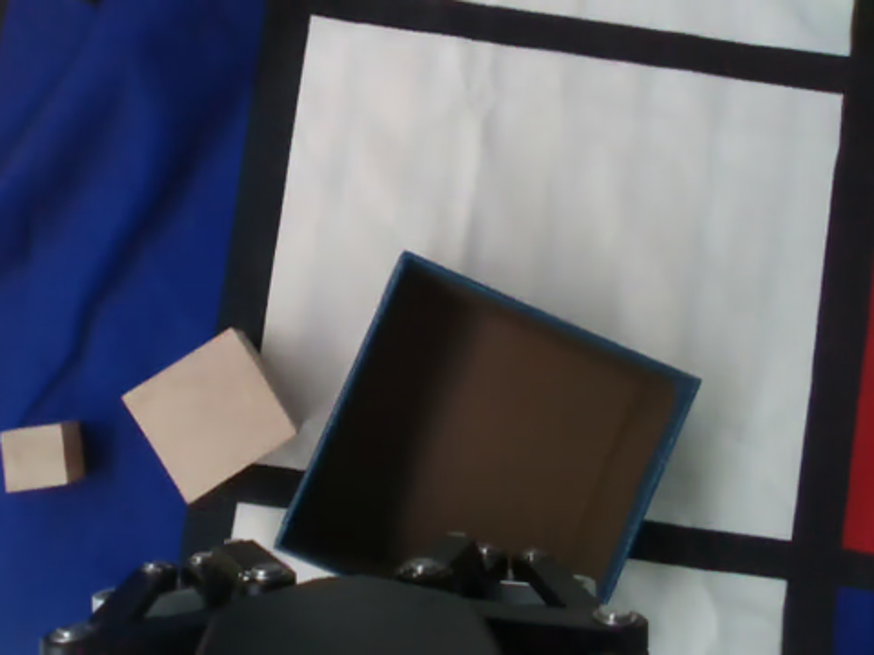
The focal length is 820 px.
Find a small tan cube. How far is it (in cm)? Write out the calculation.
Position in the image: (40, 448)
Opposite edges: (38, 426), (46, 487)
Size in the image = sqrt((46 - 38)^2 + (487 - 426)^2) = 62 px
Actual size ≈ 3.1 cm
Depth = focal length * actual size / size in the image = 820 * 3.1 / 62 = 41.0 cm
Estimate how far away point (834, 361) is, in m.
0.45
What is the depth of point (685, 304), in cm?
44.6
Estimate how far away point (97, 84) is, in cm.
42.9
